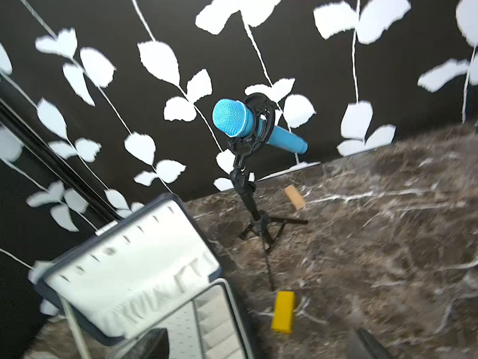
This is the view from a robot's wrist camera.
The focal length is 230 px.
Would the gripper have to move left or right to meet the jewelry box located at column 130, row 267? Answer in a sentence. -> In this image, the jewelry box located at column 130, row 267 sits on the gripper's left.
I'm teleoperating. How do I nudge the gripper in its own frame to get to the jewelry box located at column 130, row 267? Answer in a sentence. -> The fingertips will meet the jewelry box located at column 130, row 267 after a gripper-frame move of 19.7 cm left, 15.8 cm down and 22.1 cm forward.
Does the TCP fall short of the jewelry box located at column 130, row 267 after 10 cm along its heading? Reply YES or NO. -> YES.
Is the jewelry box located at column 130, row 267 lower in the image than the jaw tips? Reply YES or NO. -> NO.
